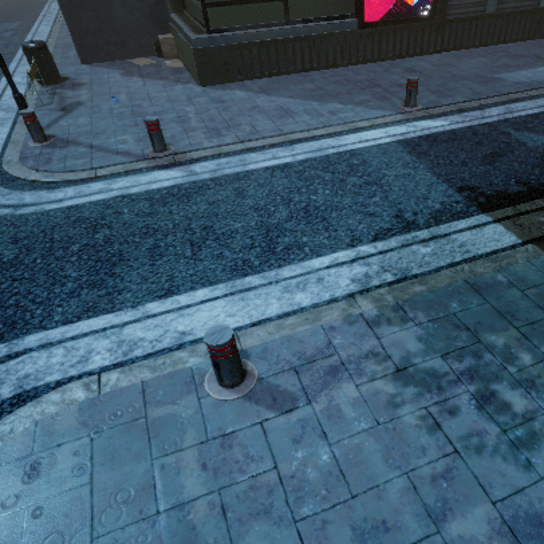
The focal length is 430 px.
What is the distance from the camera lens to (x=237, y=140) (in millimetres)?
8205

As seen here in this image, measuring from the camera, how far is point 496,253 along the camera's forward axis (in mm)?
4787

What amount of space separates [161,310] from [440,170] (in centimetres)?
467

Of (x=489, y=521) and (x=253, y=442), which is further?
(x=253, y=442)

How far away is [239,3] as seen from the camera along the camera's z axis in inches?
422

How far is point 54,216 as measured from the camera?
6613 millimetres

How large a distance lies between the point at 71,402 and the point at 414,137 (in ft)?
22.3

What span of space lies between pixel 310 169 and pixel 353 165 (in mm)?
701

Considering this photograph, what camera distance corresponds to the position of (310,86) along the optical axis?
1056cm

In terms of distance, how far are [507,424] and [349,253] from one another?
8.71 feet

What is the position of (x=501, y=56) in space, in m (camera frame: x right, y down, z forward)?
(6.29, -5.82, 11.45)

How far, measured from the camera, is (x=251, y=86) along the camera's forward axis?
10919 mm

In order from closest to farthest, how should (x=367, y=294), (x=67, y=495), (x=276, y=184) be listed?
(x=67, y=495) → (x=367, y=294) → (x=276, y=184)

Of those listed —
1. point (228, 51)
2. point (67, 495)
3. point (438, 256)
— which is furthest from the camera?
point (228, 51)

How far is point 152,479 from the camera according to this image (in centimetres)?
310

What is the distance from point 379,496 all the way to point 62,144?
333 inches

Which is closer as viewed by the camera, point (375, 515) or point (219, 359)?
point (375, 515)

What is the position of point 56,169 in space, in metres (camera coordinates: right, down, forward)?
(-3.46, -1.63, 7.84)

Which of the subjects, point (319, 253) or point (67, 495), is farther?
point (319, 253)

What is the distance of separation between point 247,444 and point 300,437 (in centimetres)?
41

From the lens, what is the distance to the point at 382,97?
9.51 m

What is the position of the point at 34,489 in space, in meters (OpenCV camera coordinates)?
(-1.66, 1.56, 3.18)

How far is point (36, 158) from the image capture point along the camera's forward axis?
8.30m
